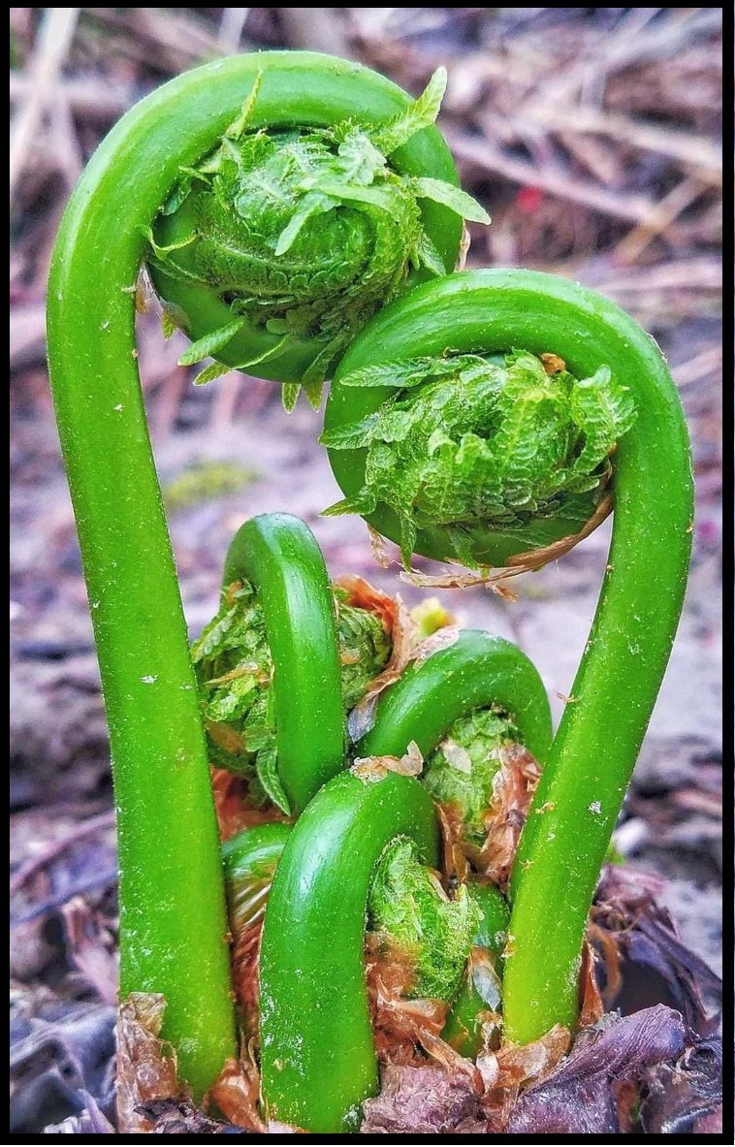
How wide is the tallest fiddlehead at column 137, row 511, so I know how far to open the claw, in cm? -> 4.6
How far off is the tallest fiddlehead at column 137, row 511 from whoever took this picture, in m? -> 0.175
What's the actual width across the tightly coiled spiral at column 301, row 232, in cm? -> 3.4
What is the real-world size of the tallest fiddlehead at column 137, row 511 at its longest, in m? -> 0.108
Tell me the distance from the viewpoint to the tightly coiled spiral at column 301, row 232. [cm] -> 16.2
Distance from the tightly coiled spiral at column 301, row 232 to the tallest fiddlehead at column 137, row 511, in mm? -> 35
